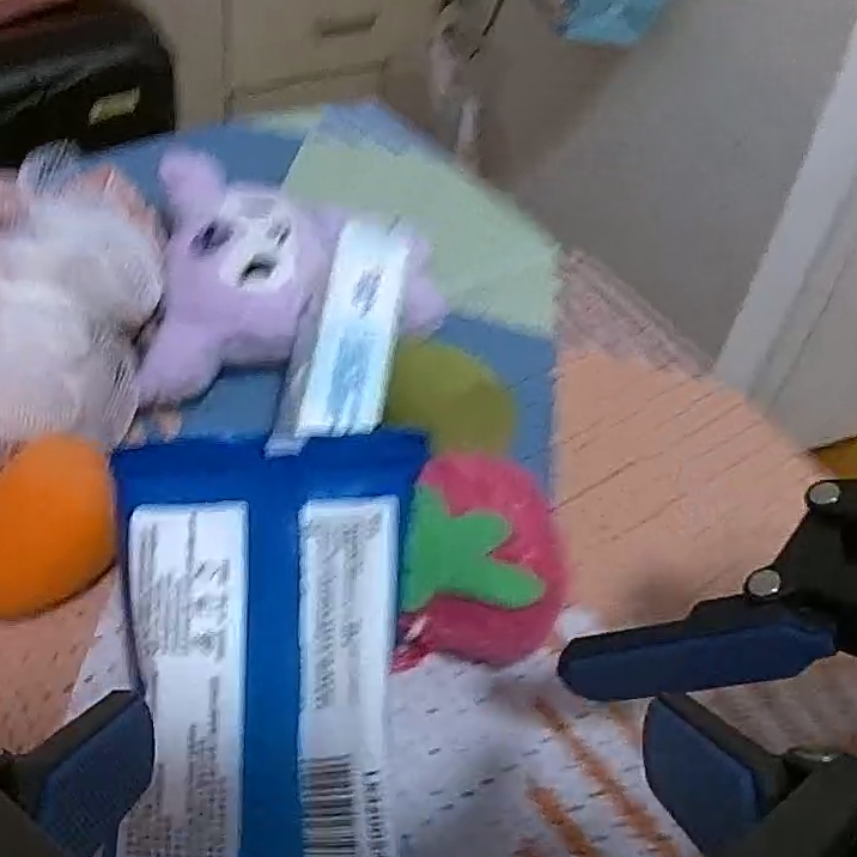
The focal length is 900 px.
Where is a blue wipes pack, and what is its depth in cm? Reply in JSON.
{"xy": [261, 680], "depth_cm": 19.9}
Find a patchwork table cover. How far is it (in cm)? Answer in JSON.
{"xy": [620, 476], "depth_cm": 29.4}
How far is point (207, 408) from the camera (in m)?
0.290
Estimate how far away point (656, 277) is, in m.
1.015
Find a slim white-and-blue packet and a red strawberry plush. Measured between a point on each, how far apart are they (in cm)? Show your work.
Slim white-and-blue packet: at (351, 339), depth ≈ 24.8 cm
Red strawberry plush: at (482, 560), depth ≈ 22.6 cm
Difference in the image plane ≈ 6.9 cm
Depth difference = 24.8 - 22.6 = 2.2 cm
Total distance = √(difference in the image plane² + depth difference²) = √(6.9² + 2.2²) = 7.2 cm
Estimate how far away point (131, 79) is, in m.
0.777
